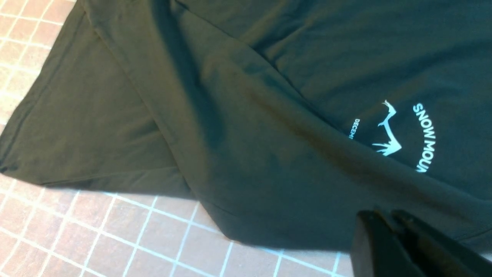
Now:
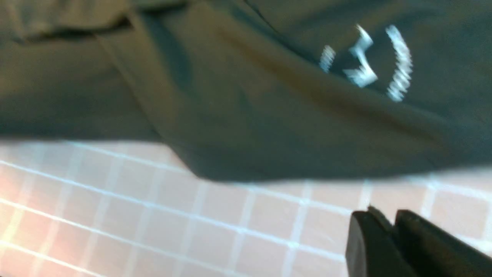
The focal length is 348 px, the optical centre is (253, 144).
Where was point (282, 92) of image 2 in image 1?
[311, 157]
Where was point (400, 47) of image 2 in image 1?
[425, 122]
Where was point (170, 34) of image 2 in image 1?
[208, 98]
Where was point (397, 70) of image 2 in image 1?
[423, 143]
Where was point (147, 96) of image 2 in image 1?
[183, 153]
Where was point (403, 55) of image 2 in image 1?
[427, 130]
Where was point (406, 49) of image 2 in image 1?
[431, 124]
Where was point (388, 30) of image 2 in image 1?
[413, 106]
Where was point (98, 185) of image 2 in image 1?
[129, 237]
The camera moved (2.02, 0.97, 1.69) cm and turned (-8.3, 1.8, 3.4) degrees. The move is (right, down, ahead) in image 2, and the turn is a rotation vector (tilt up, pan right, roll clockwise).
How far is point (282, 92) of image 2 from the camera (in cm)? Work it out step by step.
Match in image 1: (311, 157)
Lens distortion: small
Corrected for the turn = (311, 157) rotated by (8.3, -1.8, -3.4) degrees = (299, 103)
Parallax in x = 299 - 282 = 17 px
Pixels from centre = 299 - 253 = 46 px
Depth = (focal length · move right - pixels from centre · move ahead) / parallax = (348 · 2.02 - 46 · 1.69) / 17 = (702.96 - 77.74) / 17 = 625.22 / 17 = 36.8 cm
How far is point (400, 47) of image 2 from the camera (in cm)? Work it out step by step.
Match in image 1: (425, 122)
Lens distortion: small
Corrected for the turn = (425, 122) rotated by (8.3, -1.8, -3.4) degrees = (412, 61)
Parallax in y = 61 - 47 = 14 px
Pixels from centre = 61 - 144 = -83 px
Depth = (focal length · move down - pixels from centre · move ahead) / parallax = (348 · 0.97 - (-83) · 1.69) / 14 = (337.56 - (-140.27)) / 14 = 477.83 / 14 = 34.1 cm
